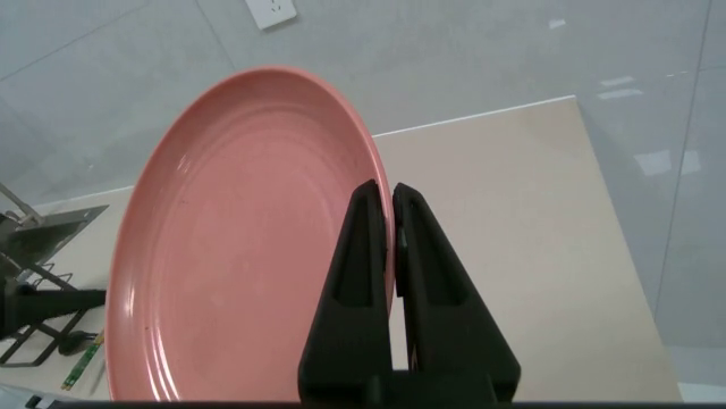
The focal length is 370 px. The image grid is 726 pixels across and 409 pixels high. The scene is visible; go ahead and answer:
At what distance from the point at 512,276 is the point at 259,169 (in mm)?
333

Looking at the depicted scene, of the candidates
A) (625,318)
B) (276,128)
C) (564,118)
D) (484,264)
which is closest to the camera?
(276,128)

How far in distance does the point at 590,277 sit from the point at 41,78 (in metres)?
1.184

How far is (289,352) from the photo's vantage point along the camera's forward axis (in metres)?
0.142

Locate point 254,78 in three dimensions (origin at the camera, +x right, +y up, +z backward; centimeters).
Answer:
(-4.5, 5.4, -15.9)

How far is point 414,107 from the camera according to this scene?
712mm

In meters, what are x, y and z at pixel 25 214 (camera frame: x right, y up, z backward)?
(-1.054, -0.030, -1.172)

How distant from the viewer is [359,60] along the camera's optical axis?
2.222 ft

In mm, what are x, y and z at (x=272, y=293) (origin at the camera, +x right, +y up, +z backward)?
(-35, -37, -153)

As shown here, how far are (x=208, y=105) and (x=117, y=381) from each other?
132 mm

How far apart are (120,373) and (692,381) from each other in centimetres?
120.8

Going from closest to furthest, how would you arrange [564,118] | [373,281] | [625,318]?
1. [373,281]
2. [625,318]
3. [564,118]

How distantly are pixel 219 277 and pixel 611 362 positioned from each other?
1.058 feet

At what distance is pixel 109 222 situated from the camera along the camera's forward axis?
0.994 m

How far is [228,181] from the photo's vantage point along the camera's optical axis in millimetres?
173

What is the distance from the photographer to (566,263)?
39.2 centimetres

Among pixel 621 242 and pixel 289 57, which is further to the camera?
pixel 289 57

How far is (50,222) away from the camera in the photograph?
1.176m

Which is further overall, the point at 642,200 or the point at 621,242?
the point at 642,200

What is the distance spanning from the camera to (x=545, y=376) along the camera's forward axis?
1.042 ft

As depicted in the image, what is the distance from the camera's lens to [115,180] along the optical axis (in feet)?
3.722

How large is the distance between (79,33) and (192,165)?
33.52 inches
